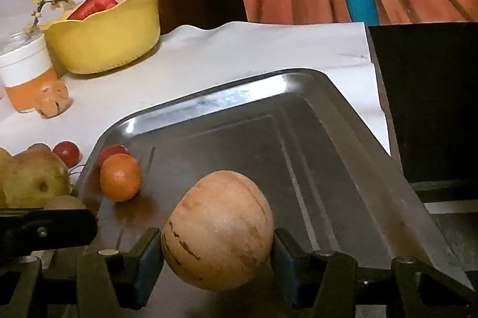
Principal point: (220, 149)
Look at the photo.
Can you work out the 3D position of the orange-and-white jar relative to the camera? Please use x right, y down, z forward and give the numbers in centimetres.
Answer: (-25.8, -11.5, 43.9)
